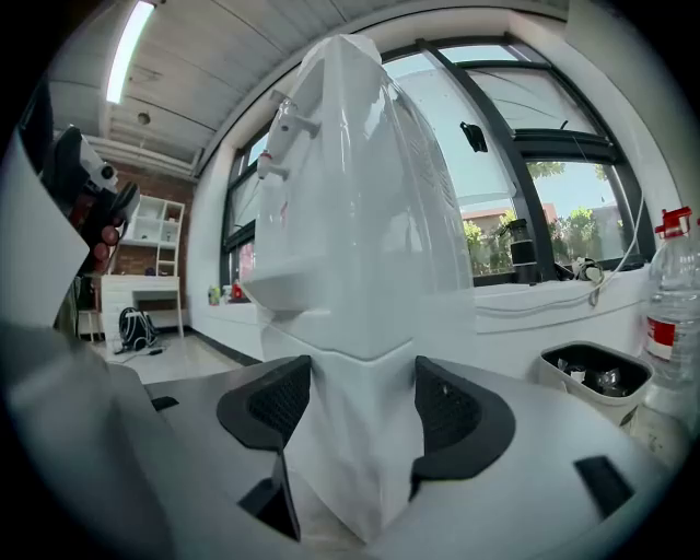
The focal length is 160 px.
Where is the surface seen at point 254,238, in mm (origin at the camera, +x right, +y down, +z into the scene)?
(-1008, -403, 1425)

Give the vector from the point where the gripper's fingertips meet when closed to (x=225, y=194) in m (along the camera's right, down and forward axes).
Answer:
(-1.722, -1.183, 1.567)

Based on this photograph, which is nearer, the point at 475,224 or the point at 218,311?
the point at 475,224

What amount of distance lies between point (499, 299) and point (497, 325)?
0.07 m

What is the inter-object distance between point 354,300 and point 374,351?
0.03 metres

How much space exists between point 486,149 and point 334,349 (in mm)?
1043

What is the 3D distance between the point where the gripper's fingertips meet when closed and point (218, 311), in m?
1.48

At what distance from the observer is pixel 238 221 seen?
153.3 centimetres

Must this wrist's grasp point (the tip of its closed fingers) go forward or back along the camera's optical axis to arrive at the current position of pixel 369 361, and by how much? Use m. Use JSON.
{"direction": "back", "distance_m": 0.026}

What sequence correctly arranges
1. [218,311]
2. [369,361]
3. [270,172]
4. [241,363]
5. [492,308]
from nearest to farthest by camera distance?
[369,361] < [270,172] < [492,308] < [241,363] < [218,311]

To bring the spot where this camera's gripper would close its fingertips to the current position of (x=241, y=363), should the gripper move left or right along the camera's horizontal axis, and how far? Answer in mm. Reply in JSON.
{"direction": "left", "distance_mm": 763}

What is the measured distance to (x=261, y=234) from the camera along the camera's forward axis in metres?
0.22

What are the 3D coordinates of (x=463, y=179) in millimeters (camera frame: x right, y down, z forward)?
(513, -493, 656)

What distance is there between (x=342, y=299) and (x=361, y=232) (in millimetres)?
36

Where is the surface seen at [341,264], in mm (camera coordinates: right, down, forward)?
(-9, -9, 87)

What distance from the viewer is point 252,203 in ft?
4.61

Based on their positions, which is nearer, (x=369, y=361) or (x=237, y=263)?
(x=369, y=361)

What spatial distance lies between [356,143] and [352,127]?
17 millimetres

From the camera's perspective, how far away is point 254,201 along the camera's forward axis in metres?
1.39

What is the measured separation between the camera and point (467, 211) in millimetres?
669

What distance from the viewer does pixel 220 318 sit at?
3.434 feet

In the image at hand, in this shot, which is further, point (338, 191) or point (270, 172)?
point (270, 172)

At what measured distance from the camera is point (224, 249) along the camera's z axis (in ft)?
5.44

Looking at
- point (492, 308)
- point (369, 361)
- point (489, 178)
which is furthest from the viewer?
point (489, 178)

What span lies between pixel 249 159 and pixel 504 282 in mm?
2847

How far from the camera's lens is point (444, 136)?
677 mm

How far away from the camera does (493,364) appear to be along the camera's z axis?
0.34 m
